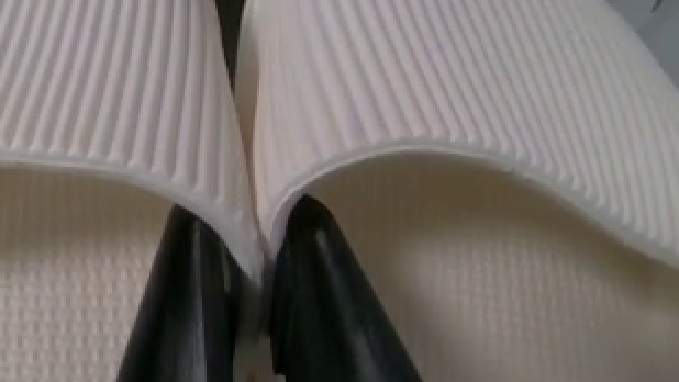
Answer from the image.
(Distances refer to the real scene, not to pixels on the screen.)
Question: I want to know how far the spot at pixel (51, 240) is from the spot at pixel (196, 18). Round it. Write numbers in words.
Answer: Five centimetres.

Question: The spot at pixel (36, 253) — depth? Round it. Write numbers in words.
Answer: Thirteen centimetres.

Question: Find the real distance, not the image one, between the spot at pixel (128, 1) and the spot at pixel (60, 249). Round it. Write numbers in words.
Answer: Five centimetres.

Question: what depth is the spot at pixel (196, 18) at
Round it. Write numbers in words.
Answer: Fourteen centimetres.

